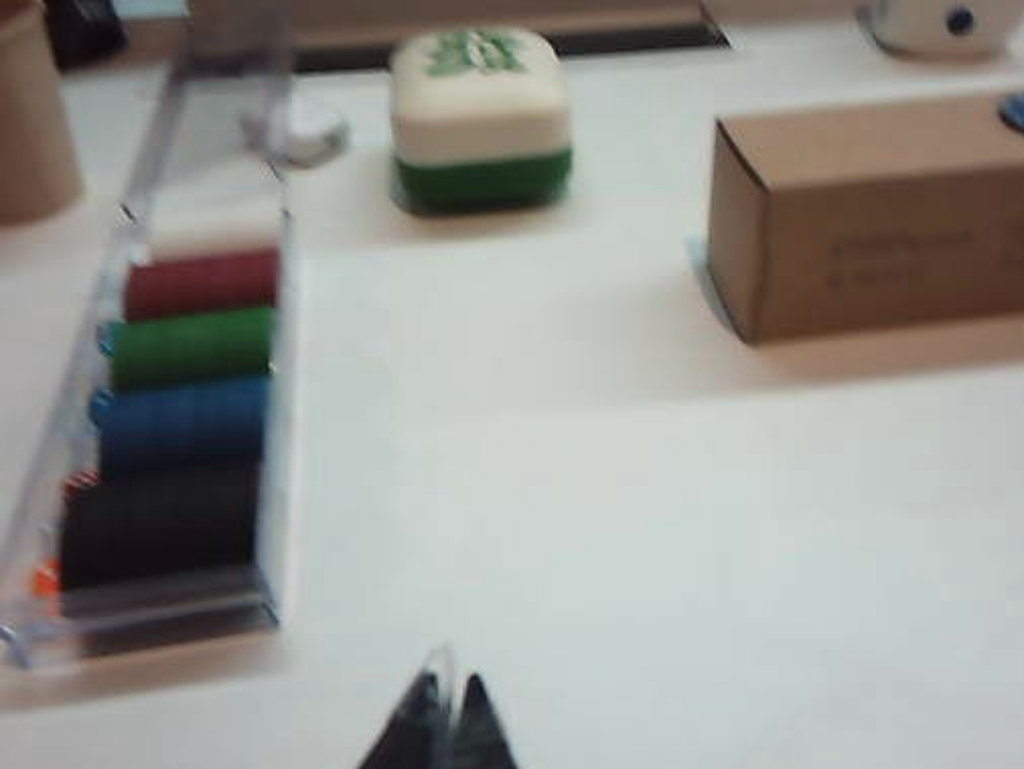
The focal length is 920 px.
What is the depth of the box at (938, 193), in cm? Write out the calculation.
Real span ≈ 8.7 cm
Opposite edges: (930, 100), (950, 316)
Span in pixels = √((950 − 930)² + (316 − 100)²) = 217 px
Distance = focal length × real span ÷ span in pixels = 920 × 8.7 ÷ 217 = 36.9 cm
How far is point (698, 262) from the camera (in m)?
0.41
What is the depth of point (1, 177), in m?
0.45
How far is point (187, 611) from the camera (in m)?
0.26
